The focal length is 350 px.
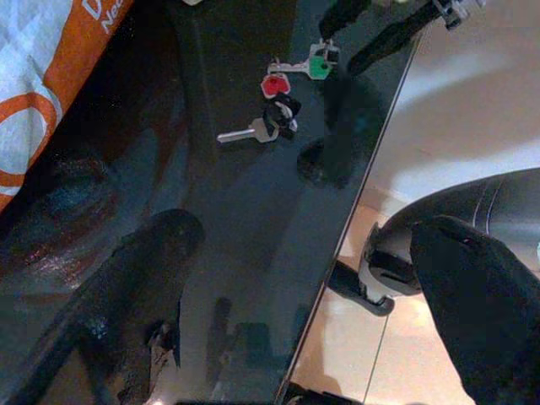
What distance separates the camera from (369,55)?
27.0cm

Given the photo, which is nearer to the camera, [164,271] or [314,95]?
[164,271]

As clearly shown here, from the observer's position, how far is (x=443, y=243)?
0.09 meters

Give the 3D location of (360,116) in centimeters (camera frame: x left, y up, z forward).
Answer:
(-7.2, 7.1, 27.7)

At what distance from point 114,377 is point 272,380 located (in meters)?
0.17

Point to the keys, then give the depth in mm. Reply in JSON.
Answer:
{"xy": [283, 97], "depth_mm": 265}

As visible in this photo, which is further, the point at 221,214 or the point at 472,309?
the point at 221,214

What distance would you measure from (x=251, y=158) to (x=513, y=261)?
0.20 metres

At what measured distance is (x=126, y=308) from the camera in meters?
0.06

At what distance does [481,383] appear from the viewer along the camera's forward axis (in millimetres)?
73

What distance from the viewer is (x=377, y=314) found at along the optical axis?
32.94 inches

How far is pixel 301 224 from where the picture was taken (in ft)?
0.80

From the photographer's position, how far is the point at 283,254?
0.767ft

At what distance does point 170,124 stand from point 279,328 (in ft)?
0.53

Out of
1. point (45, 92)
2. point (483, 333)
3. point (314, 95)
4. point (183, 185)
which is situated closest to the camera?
point (483, 333)

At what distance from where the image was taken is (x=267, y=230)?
237mm

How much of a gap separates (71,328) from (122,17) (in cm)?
26.4

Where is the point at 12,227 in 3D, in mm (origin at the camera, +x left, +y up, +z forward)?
(166, -14, 219)
